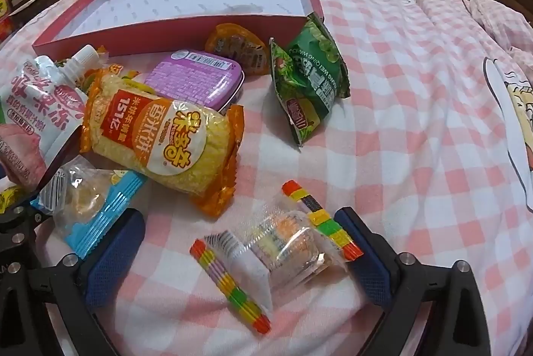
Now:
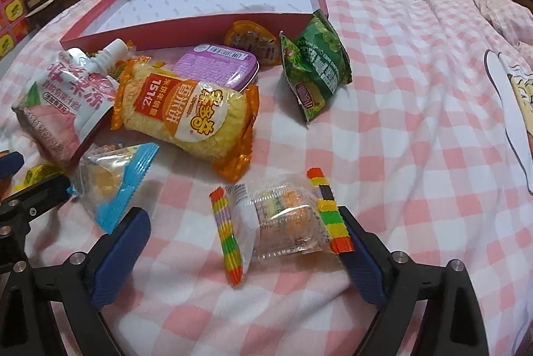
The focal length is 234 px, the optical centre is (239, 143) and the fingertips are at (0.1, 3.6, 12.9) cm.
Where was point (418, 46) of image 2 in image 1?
[416, 53]
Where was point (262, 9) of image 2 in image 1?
[249, 10]
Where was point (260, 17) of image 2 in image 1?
[246, 19]
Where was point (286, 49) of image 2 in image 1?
[277, 59]
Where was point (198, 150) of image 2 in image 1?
[174, 184]
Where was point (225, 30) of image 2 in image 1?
[207, 34]
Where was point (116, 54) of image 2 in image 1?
[86, 63]
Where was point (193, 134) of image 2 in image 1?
[167, 167]
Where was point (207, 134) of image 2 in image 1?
[183, 167]
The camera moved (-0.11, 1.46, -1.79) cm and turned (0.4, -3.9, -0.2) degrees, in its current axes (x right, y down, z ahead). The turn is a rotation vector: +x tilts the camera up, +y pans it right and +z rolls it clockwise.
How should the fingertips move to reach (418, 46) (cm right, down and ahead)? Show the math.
Same point in image 1: (416, 53)
Lens distortion: too large to triangulate
Depth ~ 16.9 cm
Right of the camera ~ 18.1 cm
Down from the camera ~ -9.8 cm
Offset = (right, down, depth) - fingertips = (18.1, -9.8, 16.9) - (0.1, 3.6, 12.9) = (18.0, -13.4, 4.0) cm
Between the fingers? no
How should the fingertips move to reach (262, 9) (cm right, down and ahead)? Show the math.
Same point in image 1: (249, 10)
Lens distortion: too large to triangulate
Depth ~ 21.5 cm
Right of the camera ~ 2.4 cm
Down from the camera ~ -14.0 cm
Offset = (right, down, depth) - fingertips = (2.4, -14.0, 21.5) - (0.1, 3.6, 12.9) = (2.3, -17.6, 8.6) cm
Between the fingers? no
